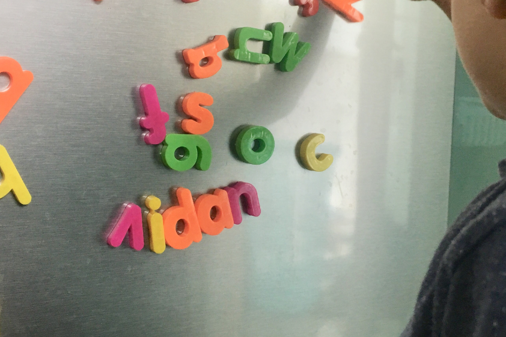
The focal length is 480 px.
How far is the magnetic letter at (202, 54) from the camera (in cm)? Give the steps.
Edges: (185, 62), (228, 43)
True size ≈ 4.7 cm
Apparent size = sqrt((228 - 185)^2 + (62 - 43)^2) = 47 px
Distance from the camera = focal length * true size / apparent size = 480 * 4.7 / 47 = 48.0 cm
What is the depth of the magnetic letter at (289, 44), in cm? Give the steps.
Edges: (267, 26), (304, 56)
True size ≈ 5.2 cm
Apparent size = sqrt((304 - 267)^2 + (56 - 26)^2) = 48 px
Distance from the camera = focal length * true size / apparent size = 480 * 5.2 / 48 = 52.0 cm
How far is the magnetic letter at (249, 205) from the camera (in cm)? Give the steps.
Edges: (230, 184), (241, 222)
True size ≈ 4.2 cm
Apparent size = sqrt((241 - 230)^2 + (222 - 184)^2) = 40 px
Distance from the camera = focal length * true size / apparent size = 480 * 4.2 / 40 = 50.4 cm
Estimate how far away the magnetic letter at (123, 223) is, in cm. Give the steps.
Edges: (131, 202), (131, 247)
True size ≈ 4.2 cm
Apparent size = 247 - 202 = 45 px
Distance from the camera = focal length * true size / apparent size = 480 * 4.2 / 45 = 44.8 cm
